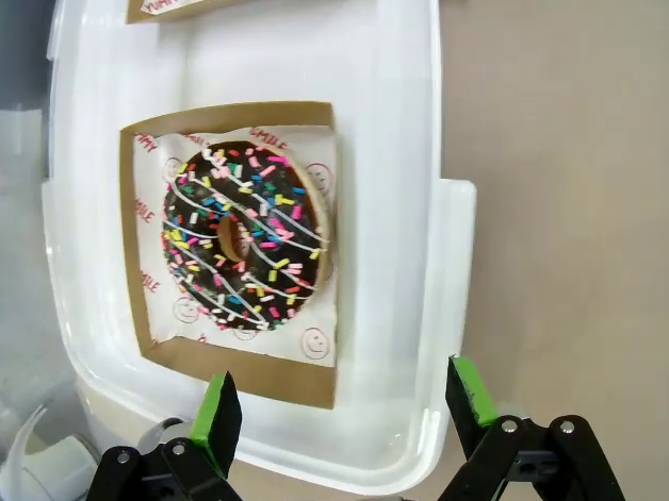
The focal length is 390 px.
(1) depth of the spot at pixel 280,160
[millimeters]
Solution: 162 mm
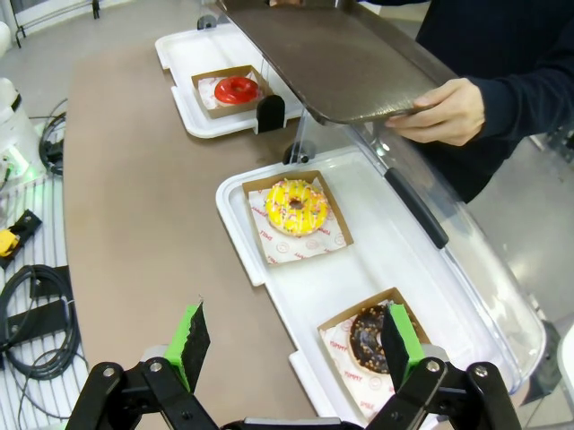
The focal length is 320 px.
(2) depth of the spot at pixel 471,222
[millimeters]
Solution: 327 mm
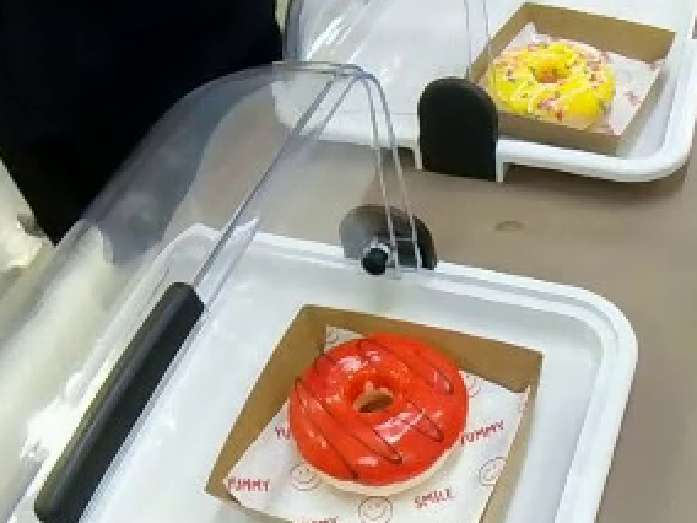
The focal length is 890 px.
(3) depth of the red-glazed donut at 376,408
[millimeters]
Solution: 454 mm
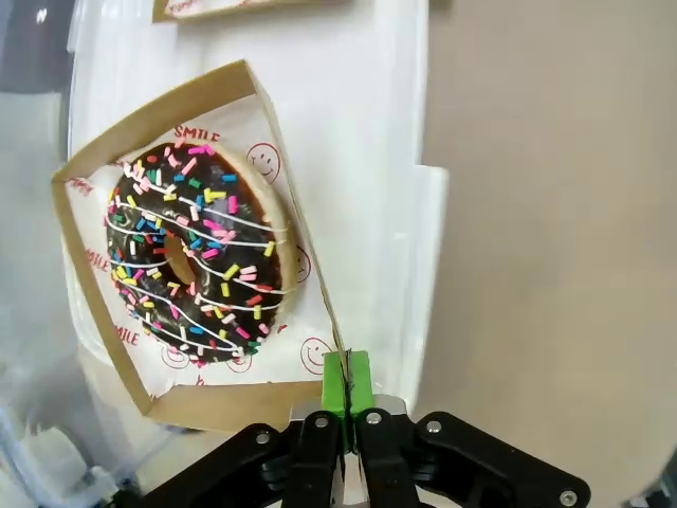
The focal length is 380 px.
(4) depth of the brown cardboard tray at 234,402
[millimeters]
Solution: 175 mm
